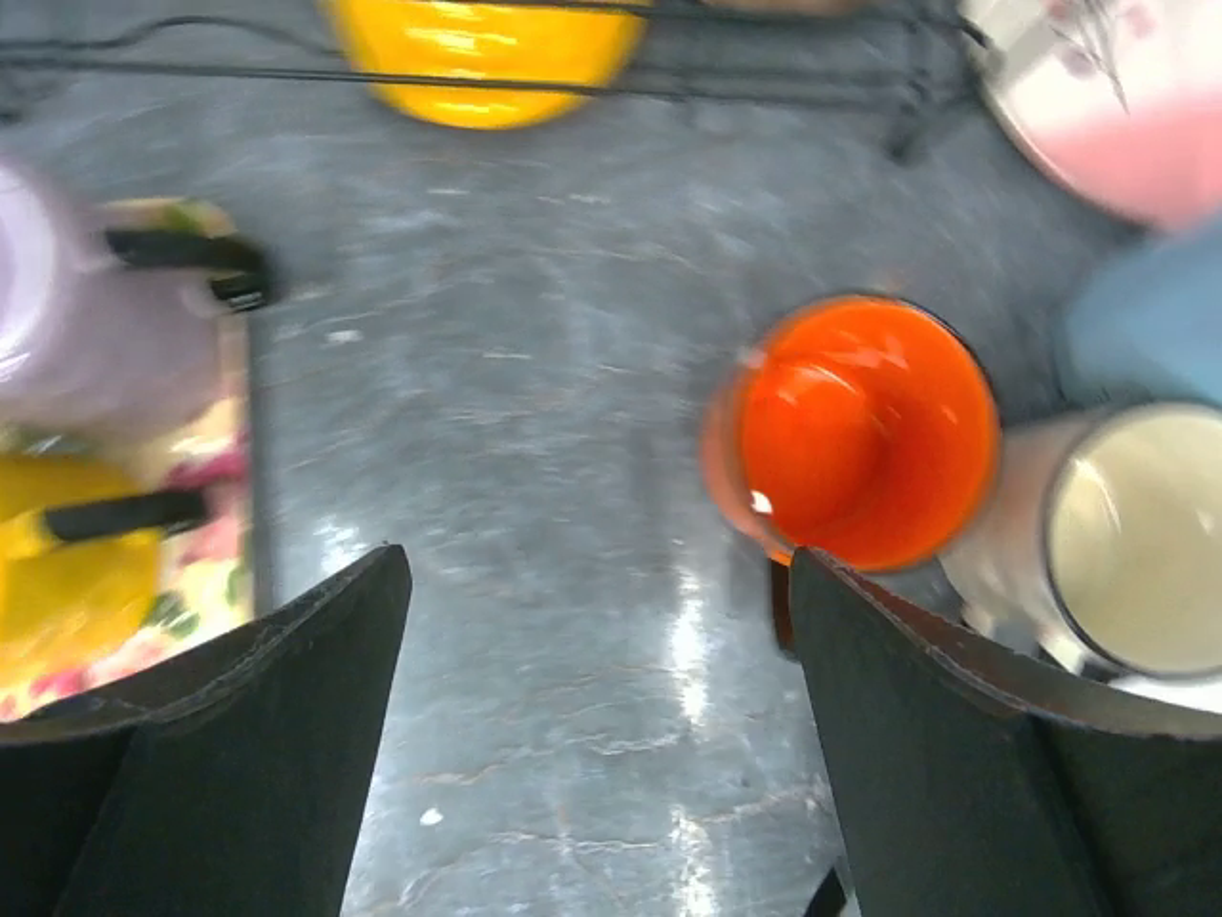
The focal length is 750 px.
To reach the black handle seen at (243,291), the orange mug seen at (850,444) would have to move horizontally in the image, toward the left.
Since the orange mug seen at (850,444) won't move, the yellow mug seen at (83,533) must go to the right in the image to meet it.
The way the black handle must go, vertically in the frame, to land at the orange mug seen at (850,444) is down.
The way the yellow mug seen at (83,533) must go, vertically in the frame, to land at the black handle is up.
